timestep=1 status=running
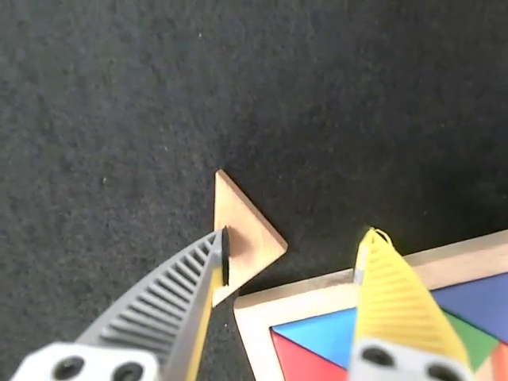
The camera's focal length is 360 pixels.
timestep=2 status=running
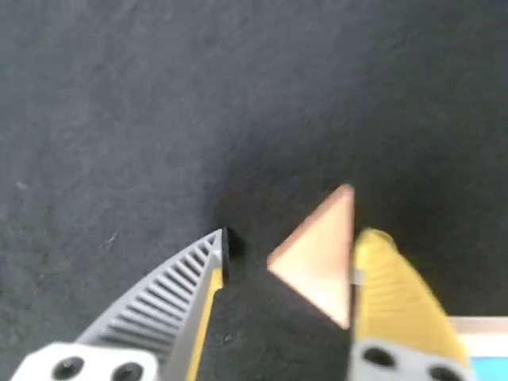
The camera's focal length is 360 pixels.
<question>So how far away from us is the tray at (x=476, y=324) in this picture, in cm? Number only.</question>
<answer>11.4</answer>
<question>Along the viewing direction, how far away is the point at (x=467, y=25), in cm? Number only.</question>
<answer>8.2</answer>
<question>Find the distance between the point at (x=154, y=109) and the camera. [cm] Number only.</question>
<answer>8.9</answer>
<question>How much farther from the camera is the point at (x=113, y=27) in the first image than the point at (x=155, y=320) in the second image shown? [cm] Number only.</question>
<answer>2.4</answer>
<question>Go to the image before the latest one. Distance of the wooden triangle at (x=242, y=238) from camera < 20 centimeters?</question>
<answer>yes</answer>
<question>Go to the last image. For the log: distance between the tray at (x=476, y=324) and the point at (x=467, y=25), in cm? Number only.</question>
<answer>8.9</answer>
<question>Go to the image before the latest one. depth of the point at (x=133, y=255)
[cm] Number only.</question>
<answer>12.6</answer>
